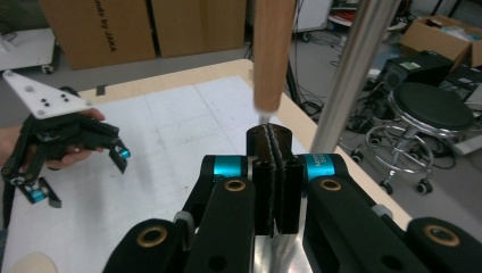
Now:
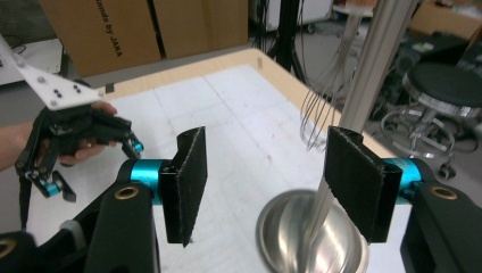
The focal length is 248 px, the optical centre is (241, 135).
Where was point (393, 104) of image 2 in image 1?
[380, 117]
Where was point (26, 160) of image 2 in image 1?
[12, 167]
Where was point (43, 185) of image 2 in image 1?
[29, 192]
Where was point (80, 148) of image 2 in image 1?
[67, 153]
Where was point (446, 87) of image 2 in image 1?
[427, 107]
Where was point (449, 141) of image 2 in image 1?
[429, 157]
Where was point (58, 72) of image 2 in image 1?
[49, 63]
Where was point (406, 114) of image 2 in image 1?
[391, 128]
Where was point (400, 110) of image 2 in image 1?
[385, 125]
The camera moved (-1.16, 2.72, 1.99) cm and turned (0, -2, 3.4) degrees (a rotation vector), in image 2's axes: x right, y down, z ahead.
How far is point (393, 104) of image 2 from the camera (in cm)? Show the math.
In image 1: (380, 117)
Lens distortion: small
Corrected for the turn = (380, 117) rotated by (0, 2, -3.4) degrees = (390, 108)
Disparity in y = 108 - 104 = 4 px, too small to triangulate
Estimated depth ~ 155.1 cm
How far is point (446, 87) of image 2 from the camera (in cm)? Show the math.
In image 1: (427, 107)
Lens distortion: small
Corrected for the turn = (427, 107) rotated by (0, 2, -3.4) degrees = (439, 95)
Disparity in y = 95 - 87 = 8 px, too small to triangulate
Estimated depth ~ 96.3 cm
